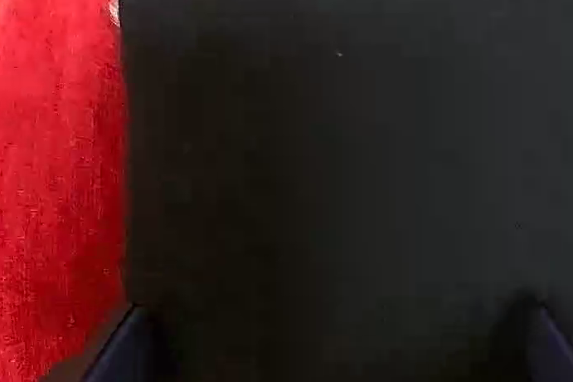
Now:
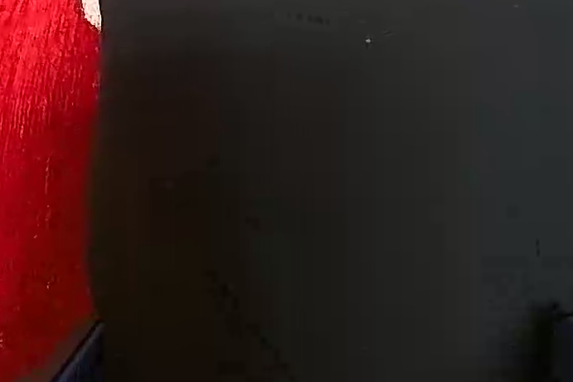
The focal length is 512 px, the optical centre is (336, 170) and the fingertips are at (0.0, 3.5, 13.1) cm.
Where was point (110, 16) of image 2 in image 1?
[129, 39]
